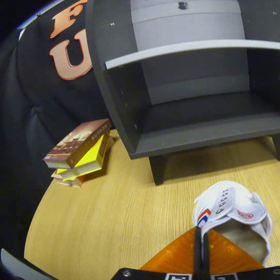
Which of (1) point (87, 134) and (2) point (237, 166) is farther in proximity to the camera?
(1) point (87, 134)

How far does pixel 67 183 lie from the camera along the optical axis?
0.60 metres

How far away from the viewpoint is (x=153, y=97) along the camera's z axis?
0.60 meters

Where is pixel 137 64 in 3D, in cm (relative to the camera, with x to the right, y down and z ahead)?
(-2.7, -26.3, 48.3)

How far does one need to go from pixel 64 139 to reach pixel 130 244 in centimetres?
51.1

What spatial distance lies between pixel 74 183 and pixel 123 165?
0.20 meters

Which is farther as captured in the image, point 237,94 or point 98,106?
point 98,106

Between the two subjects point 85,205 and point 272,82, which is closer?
point 272,82

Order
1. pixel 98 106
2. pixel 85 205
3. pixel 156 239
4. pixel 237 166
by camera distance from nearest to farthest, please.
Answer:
pixel 156 239
pixel 237 166
pixel 85 205
pixel 98 106

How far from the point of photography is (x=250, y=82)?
46.8 cm

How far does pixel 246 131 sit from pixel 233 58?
1.131ft

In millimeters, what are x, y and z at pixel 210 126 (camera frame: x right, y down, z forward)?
(157, -38, 361)

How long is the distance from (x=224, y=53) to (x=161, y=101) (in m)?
0.29

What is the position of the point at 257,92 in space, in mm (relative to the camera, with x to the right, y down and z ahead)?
(359, -196, 436)

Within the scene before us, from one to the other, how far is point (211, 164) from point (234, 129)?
142 millimetres

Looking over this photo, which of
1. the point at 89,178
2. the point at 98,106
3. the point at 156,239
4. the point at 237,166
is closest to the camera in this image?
the point at 156,239

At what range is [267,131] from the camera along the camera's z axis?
28.3 centimetres

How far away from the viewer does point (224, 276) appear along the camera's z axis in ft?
0.16

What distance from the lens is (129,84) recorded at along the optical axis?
1.268ft

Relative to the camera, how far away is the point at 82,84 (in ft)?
2.54

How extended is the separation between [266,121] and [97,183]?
1.751ft

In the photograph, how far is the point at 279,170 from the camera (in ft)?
0.99

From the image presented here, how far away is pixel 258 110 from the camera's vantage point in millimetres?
363
